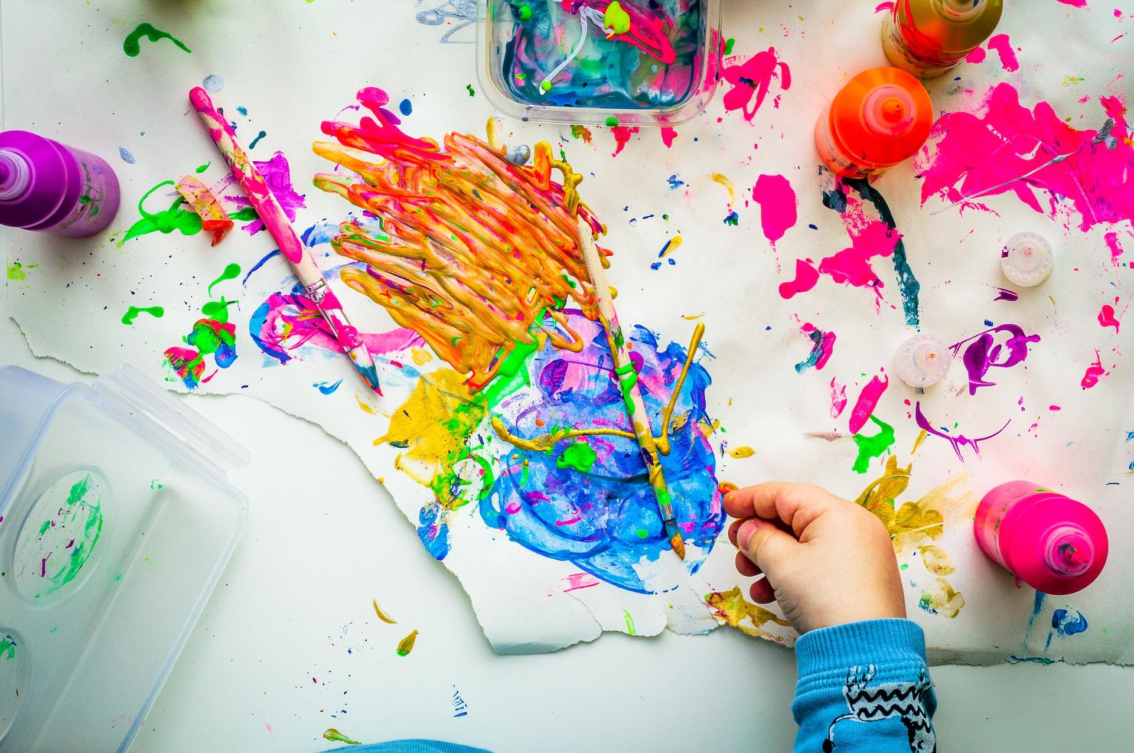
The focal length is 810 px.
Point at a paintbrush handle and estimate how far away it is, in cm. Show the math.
Location: (284, 234)
Edges: (194, 88), (380, 393)
Size in the image = sqrt((380 - 194)^2 + (393 - 88)^2) = 357 px
Real size: about 17.6 cm
Depth = focal length * real size / size in the image = 810 * 17.6 / 357 = 39.9 cm
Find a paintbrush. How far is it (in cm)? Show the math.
Location: (628, 383)
Edges: (581, 217), (683, 557)
Size in the image = sqrt((683 - 581)^2 + (557 - 217)^2) = 355 px
Real size: about 17.6 cm
Depth = focal length * real size / size in the image = 810 * 17.6 / 355 = 40.2 cm
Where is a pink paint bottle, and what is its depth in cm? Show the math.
Location: (1041, 537)
Edges: (980, 505), (1101, 568)
Size in the image = sqrt((1101 - 980)^2 + (568 - 505)^2) = 136 px
Real size: about 6.4 cm
Depth = focal length * real size / size in the image = 810 * 6.4 / 136 = 38.1 cm
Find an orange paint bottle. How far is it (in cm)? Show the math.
Location: (875, 123)
Edges: (823, 162), (923, 86)
Size in the image = sqrt((923 - 823)^2 + (162 - 86)^2) = 126 px
Real size: about 6.0 cm
Depth = focal length * real size / size in the image = 810 * 6.0 / 126 = 38.6 cm
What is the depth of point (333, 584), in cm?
40.2
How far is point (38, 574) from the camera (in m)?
0.360
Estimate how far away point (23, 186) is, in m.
0.363
